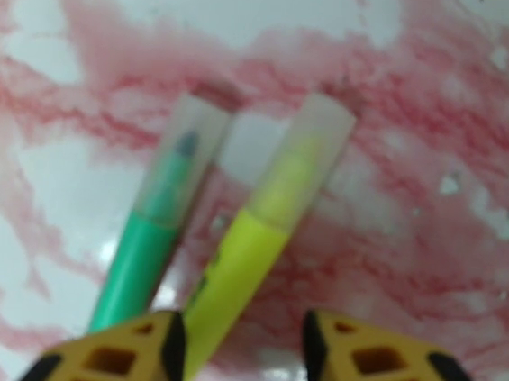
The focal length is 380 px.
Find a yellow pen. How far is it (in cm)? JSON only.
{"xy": [253, 246], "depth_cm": 9.4}
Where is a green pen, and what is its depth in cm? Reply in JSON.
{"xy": [142, 256], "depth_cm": 9.9}
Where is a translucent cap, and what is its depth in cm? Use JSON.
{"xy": [316, 133], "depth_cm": 10.3}
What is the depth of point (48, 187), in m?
0.12
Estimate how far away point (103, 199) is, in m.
0.11
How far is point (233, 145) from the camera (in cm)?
10.8
